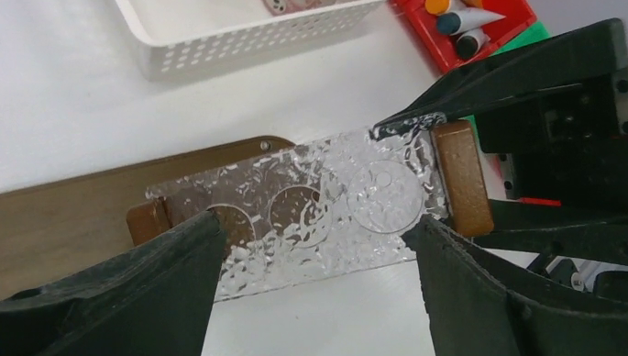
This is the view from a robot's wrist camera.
Could you tell me how far apart the surface at <254, 184> and the surface at <446, 299> really are? Answer: About 5.3 inches.
Could you tell me how far apart the surface at <28, 241> and the surface at <308, 54> really are? Answer: About 13.1 inches.
Could you tell me how far apart the surface at <341, 102> and the surface at <220, 81> really are? Answer: About 5.7 inches.
Let me know the depth of the surface at <254, 184>. Answer: Approximately 8.7 inches.
In this picture, how far from the camera is the surface at <220, 81>? Answer: The camera is 16.6 inches from the surface at <220, 81>.
